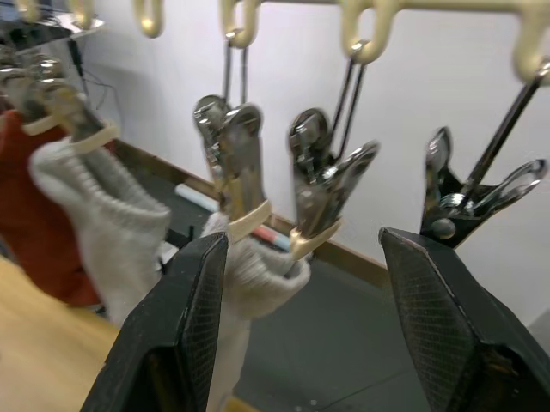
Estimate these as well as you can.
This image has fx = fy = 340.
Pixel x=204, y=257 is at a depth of 8.2 centimeters.
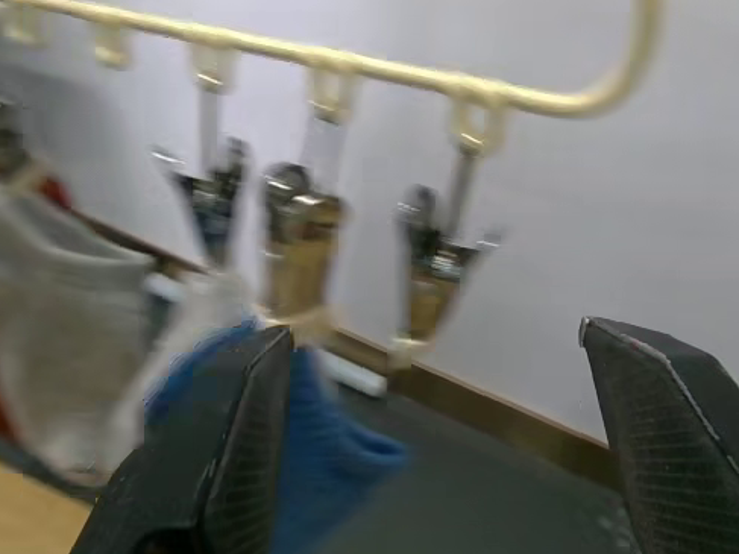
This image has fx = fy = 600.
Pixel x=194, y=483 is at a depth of 6.3 centimeters.
